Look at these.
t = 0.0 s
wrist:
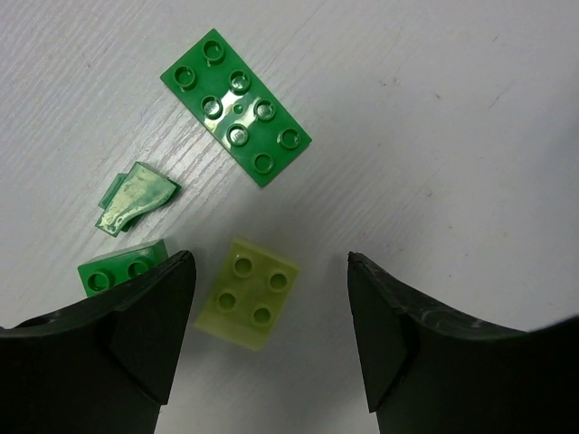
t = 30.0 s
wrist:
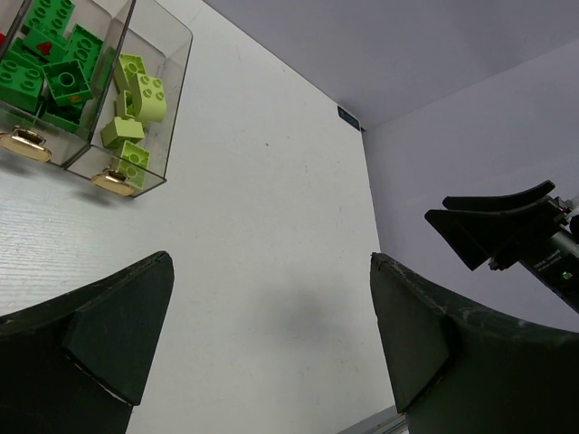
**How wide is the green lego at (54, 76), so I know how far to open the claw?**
33 millimetres

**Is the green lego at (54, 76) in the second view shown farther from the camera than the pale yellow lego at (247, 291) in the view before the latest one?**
Yes

